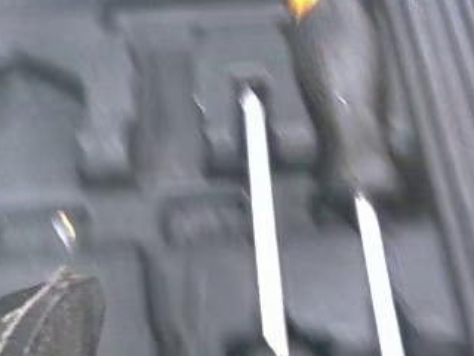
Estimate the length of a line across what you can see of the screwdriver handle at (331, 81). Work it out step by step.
Actual size ≈ 2.2 cm
Edge pixels: (304, 87), (381, 72)
Size in pixels = √((381 - 304)² + (87 - 72)²) = 78 px
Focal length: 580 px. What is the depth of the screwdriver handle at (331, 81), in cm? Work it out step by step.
Distance from the camera = focal length · actual size / size in pixels = 580 · 2.2 / 78 = 16.4 cm
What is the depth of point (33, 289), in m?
0.081
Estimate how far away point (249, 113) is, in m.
0.164
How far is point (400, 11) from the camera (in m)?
0.174
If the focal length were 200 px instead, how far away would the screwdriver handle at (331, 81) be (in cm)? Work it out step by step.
Distance from the camera = focal length · actual size / size in pixels = 200 · 2.2 / 78 = 5.6 cm
